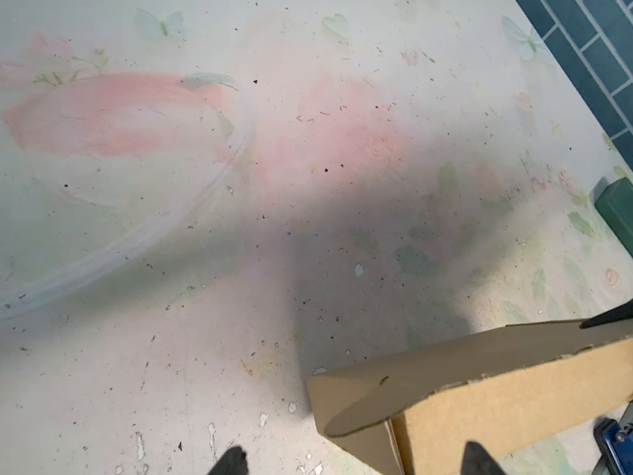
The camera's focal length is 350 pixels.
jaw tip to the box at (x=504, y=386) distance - 3.9 in
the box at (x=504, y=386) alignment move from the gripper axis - right: 2.8 in / down: 1.4 in
